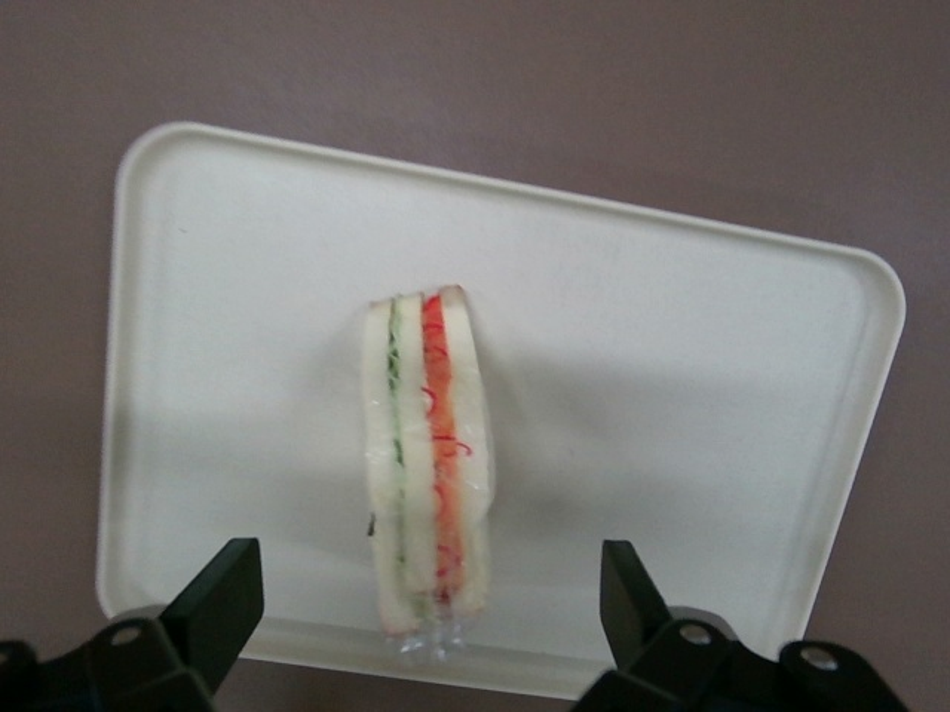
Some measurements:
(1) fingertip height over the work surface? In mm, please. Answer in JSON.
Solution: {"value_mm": 134}
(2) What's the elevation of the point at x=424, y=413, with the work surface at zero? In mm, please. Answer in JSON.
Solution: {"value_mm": 67}
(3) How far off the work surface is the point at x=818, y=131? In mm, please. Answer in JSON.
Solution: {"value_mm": 0}
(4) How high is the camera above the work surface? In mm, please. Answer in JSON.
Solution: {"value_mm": 285}
